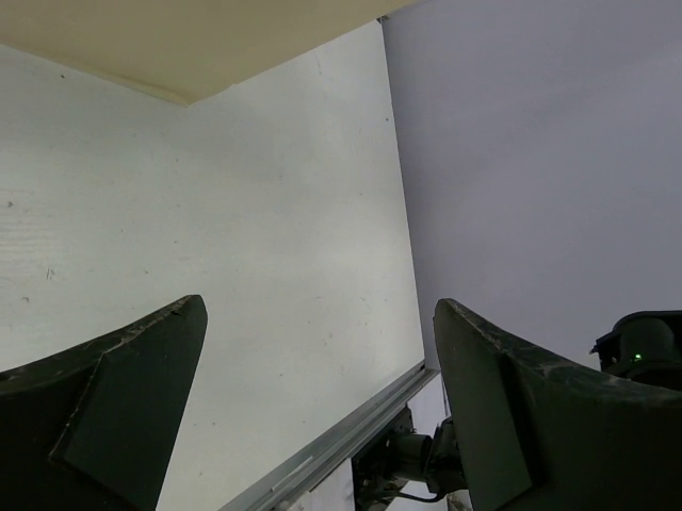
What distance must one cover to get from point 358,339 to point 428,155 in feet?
1.439

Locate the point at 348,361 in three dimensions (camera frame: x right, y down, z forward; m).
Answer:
(0.021, 0.135, 0.553)

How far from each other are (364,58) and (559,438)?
0.760 m

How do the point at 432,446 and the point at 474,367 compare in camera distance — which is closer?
the point at 474,367

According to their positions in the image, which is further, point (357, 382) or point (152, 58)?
point (357, 382)

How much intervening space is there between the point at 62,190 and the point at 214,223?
0.131 metres

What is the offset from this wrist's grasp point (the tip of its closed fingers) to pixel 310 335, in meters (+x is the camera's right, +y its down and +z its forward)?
(-0.021, 0.072, 0.335)

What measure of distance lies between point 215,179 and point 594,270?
0.655 metres

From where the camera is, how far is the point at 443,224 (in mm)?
832

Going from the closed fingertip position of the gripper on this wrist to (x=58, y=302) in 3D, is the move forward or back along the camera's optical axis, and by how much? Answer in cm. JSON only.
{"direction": "forward", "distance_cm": 10.6}

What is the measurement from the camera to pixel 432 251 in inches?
33.24

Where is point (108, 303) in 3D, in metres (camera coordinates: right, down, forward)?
(-0.153, 0.030, 0.282)

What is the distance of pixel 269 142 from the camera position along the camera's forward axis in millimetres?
460

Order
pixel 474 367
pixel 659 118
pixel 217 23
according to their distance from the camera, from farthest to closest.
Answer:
pixel 659 118 > pixel 217 23 > pixel 474 367

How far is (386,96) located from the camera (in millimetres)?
793

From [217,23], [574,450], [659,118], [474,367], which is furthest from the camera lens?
[659,118]

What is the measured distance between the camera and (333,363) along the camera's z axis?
52.0 cm

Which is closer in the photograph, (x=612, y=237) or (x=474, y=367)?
(x=474, y=367)

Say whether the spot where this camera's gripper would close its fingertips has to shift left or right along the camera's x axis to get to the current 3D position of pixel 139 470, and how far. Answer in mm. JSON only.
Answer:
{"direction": "left", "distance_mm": 42}

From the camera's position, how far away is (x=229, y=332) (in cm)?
37.5

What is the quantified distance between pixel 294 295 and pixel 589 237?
1.811ft

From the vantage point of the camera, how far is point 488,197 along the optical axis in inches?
31.14

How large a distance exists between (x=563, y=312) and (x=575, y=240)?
13.0 cm

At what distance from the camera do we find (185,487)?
317 mm

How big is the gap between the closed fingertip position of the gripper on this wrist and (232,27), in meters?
0.196

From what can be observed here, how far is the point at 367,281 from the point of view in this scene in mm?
625

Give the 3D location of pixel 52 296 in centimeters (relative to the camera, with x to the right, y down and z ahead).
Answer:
(-17.1, 2.3, 25.3)
